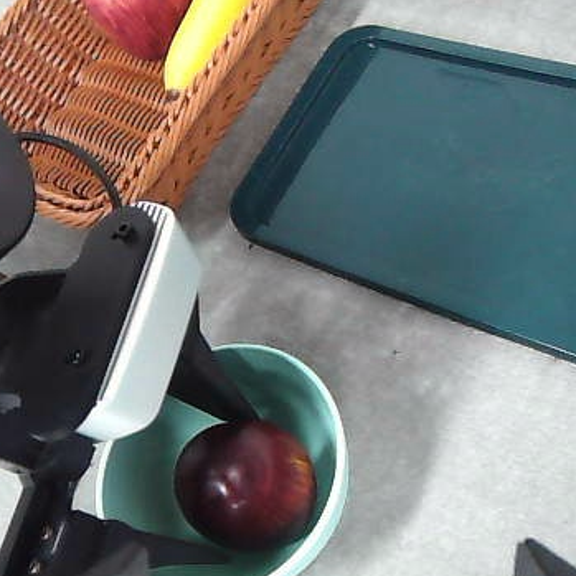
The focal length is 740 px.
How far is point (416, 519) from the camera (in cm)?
35.2
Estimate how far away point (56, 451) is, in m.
0.252
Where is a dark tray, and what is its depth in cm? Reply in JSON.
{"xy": [557, 207], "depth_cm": 38.9}
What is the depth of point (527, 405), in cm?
35.7
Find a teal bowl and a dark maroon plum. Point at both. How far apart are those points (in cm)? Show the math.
Teal bowl: at (281, 388), depth ≈ 37.6 cm
Dark maroon plum: at (245, 484), depth ≈ 32.0 cm
Difference across the image ≈ 4.3 cm
Depth difference = 37.6 - 32.0 = 5.6 cm
Distance = √(difference across the image² + depth difference²) = √(4.3² + 5.6²) = 7.1 cm
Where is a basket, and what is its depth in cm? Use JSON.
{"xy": [47, 68], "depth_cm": 52.2}
